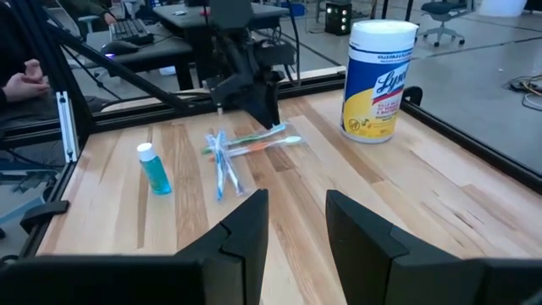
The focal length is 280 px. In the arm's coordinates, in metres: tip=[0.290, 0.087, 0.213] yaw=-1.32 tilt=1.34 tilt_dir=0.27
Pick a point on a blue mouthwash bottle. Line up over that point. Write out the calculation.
Blue mouthwash bottle: pixel (149, 160)
Going straight down, the gripper lands: below the picture
Offset right in the picture ≈ -0.209 m
Offset up in the picture ≈ 0.263 m
Picture right, in the arm's axes = (cos(yaw), sin(yaw)) = (cos(-1.32), sin(-1.32)) = (0.248, -0.969)
Picture up, in the arm's axes = (-sin(yaw), cos(yaw)) = (0.969, 0.248)
Move = offset right × picture right + offset up × picture up = -0.209 × (0.248, -0.969) + 0.263 × (0.969, 0.248) = (0.203, 0.268) m
Goal = tip + move = (0.290, 0.087) + (0.203, 0.268) = (0.493, 0.355) m
Distance to move = √(0.203² + 0.268²) = 0.336 m
Lined up already (within 0.02 m)? 0.336 ≥ 0.02, so no
